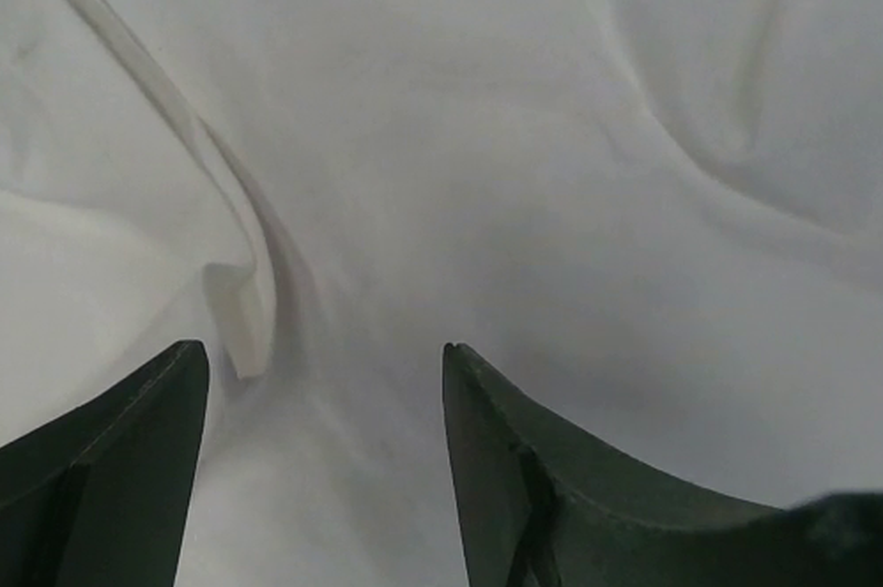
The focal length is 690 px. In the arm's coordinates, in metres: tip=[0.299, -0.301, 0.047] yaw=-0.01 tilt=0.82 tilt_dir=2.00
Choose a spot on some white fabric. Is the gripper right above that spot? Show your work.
White fabric: pixel (549, 85)
Spot straight below the gripper: (385, 321)
Gap right in the picture ≈ 0.039 m
Gap up in the picture ≈ 0.059 m
Picture right, in the arm's axes = (cos(yaw), sin(yaw)) = (cos(-0.01), sin(-0.01)) = (1.000, -0.010)
Picture up, in the arm's axes = (-sin(yaw), cos(yaw)) = (0.010, 1.000)
Move = gap right * picture right + gap up * picture up = 0.039 * (1.000, -0.010) + 0.059 * (0.010, 1.000) = (0.040, 0.059) m
Goal = tip + move = (0.299, -0.301) + (0.040, 0.059) = (0.339, -0.242) m
Length of the move = sqrt(0.040^2 + 0.059^2) = 0.071 m
Lined up (within 0.02 m)? 0.071 >= 0.02, so no
